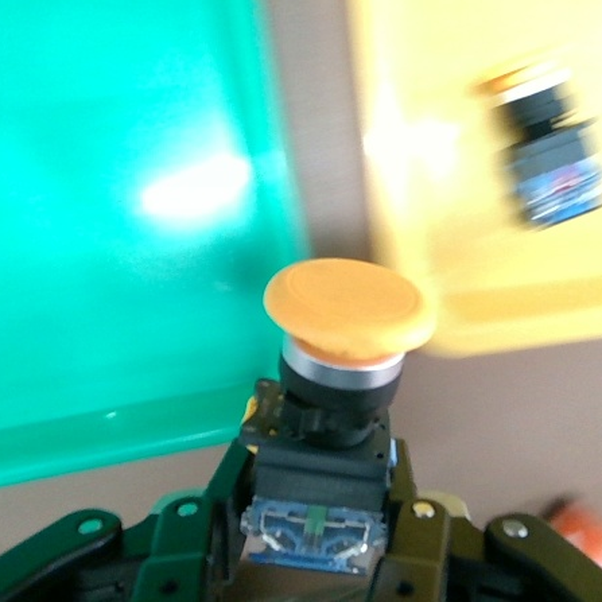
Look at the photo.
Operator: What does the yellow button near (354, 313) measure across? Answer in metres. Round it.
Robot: 0.04
